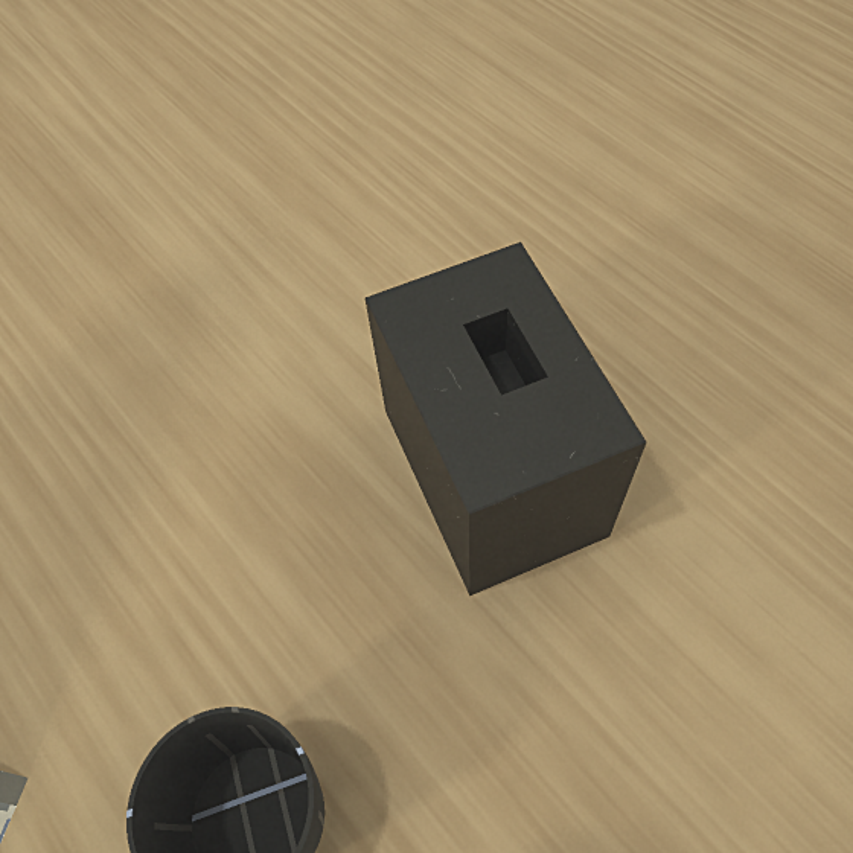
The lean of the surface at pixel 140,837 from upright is 4°.
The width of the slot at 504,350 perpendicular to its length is 1.4 cm.
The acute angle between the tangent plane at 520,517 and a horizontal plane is 90°.
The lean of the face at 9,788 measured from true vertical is 44°.
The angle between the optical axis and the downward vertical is 29°.
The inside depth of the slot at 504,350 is 2.1 cm.
